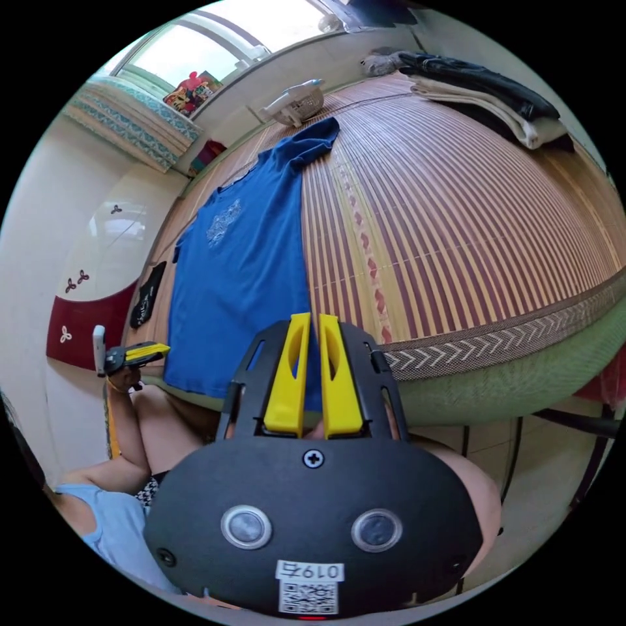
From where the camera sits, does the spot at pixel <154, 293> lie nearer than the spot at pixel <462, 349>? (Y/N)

N.

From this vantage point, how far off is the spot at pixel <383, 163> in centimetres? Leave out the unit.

33.5

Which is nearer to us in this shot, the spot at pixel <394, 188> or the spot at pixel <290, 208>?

spot at pixel <394, 188>

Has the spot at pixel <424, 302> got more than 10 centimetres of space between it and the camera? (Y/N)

Y.

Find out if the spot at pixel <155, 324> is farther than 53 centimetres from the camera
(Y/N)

Y.

